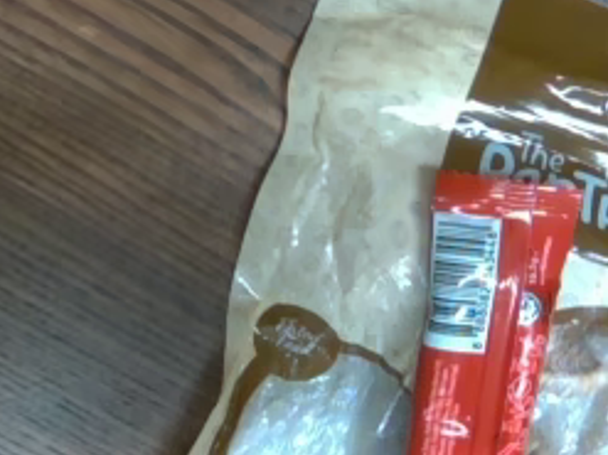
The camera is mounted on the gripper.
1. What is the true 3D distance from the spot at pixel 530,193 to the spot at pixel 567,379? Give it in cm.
Around 5 cm, point to point.
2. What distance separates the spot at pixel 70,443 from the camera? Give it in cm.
The camera is 23 cm from the spot at pixel 70,443.
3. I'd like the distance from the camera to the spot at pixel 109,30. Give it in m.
Its depth is about 0.21 m.
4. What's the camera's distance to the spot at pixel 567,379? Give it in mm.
About 209 mm.
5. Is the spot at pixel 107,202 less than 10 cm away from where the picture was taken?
no
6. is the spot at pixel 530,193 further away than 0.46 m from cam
no
